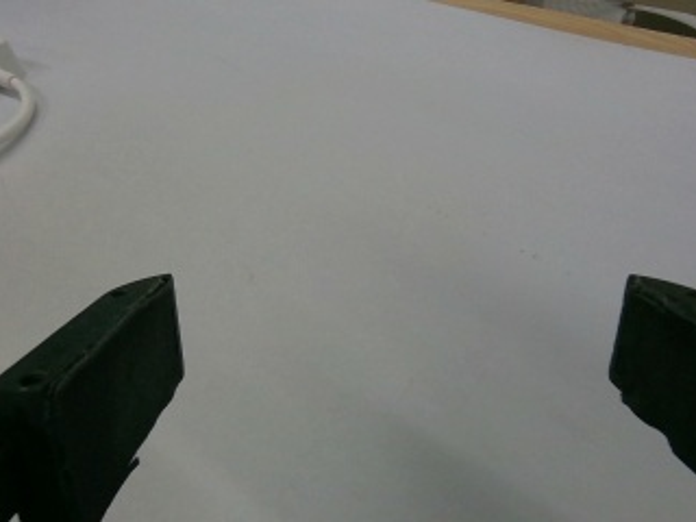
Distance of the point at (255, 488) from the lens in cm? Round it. 14
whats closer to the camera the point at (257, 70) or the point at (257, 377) point at (257, 377)
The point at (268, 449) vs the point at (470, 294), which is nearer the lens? point at (268, 449)
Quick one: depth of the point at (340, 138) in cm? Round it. 26
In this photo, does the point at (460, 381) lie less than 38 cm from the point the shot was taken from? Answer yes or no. Yes
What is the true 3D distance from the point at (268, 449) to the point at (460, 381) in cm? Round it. 7
